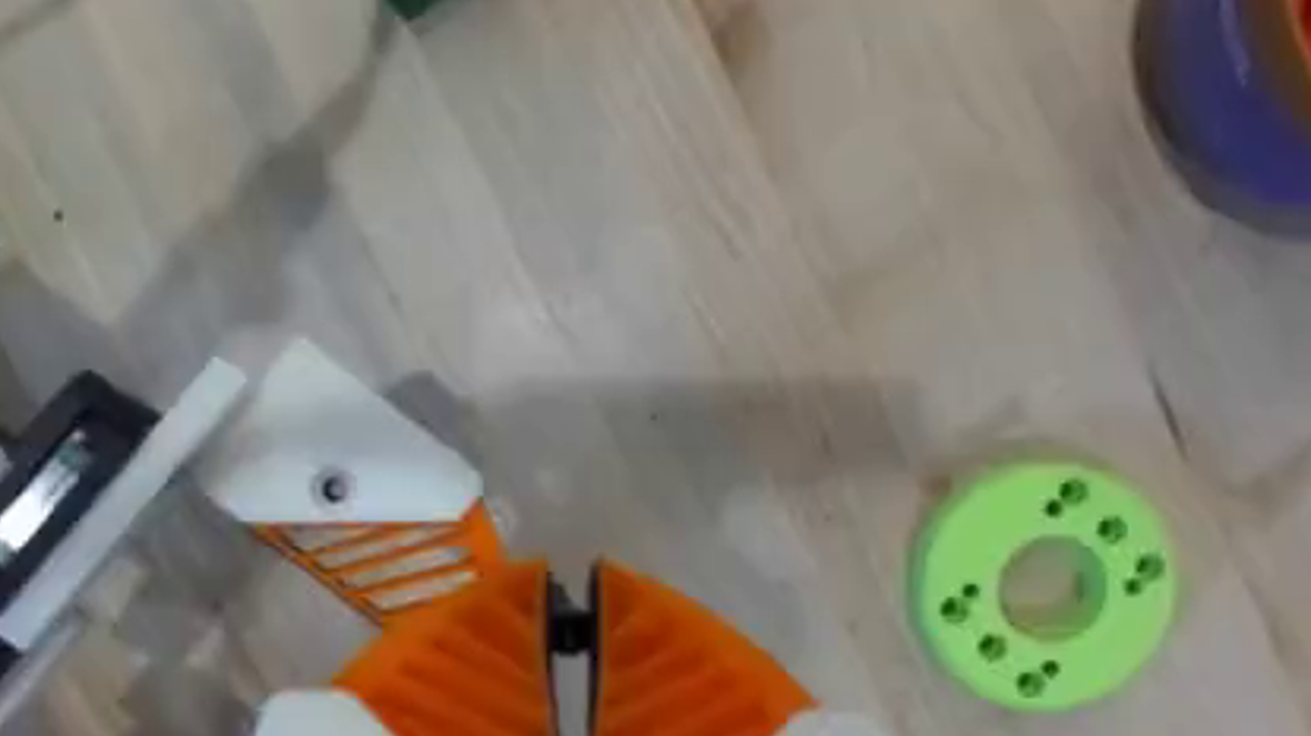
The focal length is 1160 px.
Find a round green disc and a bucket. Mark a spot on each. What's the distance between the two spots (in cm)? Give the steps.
Round green disc: at (1044, 525), depth ≈ 40.0 cm
Bucket: at (1274, 150), depth ≈ 34.3 cm
Difference in the image plane ≈ 11.9 cm
Depth difference = 40.0 − 34.3 = 5.7 cm
Total distance = √(difference in the image plane² + depth difference²) = √(11.9² + 5.7²) = 13.2 cm
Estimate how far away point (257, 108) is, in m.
0.402
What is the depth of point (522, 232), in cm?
40.8
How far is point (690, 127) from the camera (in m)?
0.403
